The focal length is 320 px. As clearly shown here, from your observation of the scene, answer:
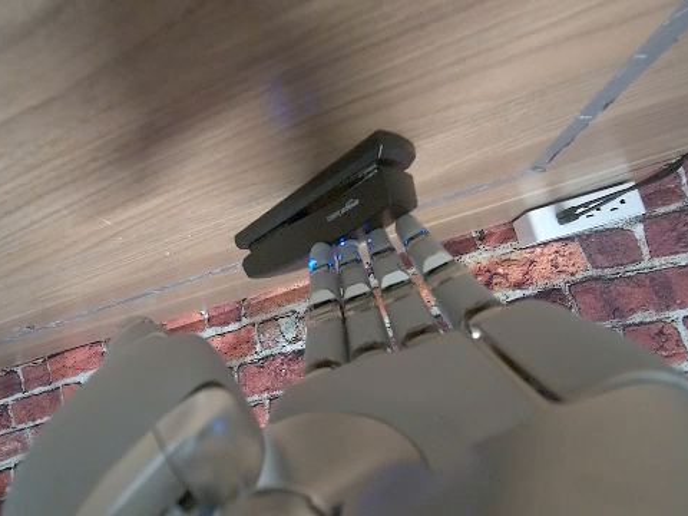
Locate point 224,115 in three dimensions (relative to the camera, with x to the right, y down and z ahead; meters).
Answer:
(-0.047, -0.051, 0.123)

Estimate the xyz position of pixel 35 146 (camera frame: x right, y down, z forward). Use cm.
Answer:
(-11.6, -3.8, 11.2)

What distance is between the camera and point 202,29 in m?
0.09

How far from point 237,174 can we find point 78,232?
10.3 centimetres

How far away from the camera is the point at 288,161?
164 mm

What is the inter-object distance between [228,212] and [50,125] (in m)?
0.10

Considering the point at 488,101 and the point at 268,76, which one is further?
the point at 488,101

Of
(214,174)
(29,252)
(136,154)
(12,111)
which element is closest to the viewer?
(12,111)

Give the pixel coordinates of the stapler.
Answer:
(328, 208)

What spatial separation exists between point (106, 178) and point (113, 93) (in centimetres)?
5.2

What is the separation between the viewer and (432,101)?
0.497 feet

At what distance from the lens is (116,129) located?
0.12 metres

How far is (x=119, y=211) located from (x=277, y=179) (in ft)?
0.28

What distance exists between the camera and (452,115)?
16.6cm

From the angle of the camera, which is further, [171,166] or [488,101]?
[488,101]

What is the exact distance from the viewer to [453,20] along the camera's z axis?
4.46 inches

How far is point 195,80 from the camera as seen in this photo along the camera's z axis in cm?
10.5

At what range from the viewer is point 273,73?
112 millimetres
